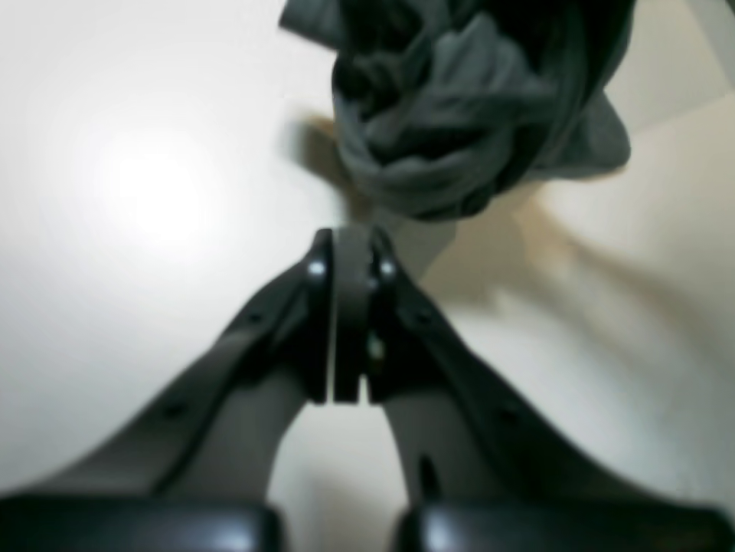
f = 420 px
Prompt: Camera distance of pixel x=136, y=41 in centimeters? Reply in plain English.
Response: In this image, the depth of pixel x=136, y=41 is roughly 23.8 cm.

Prompt: How far from the camera would you say the t-shirt at x=455, y=123 is in centimeters? Reply in plain English.
Response: From the viewpoint of this photo, the t-shirt at x=455, y=123 is 16.0 cm away.

Prompt: which one is more distant pixel x=689, y=48 or pixel x=93, y=60
Reply in plain English.
Response: Between pixel x=689, y=48 and pixel x=93, y=60, the one lying at greater depth is pixel x=689, y=48.

Prompt: Looking at this photo, what's the depth of pixel x=210, y=363 in centimeters? Reply in plain English.
Response: The camera depth at pixel x=210, y=363 is 7.1 cm.

Prompt: Please tell me the depth of pixel x=37, y=236 as seen from the camera. Report lengths in centimeters. Reply in plain English.
Response: Pixel x=37, y=236 is at a depth of 18.4 cm.

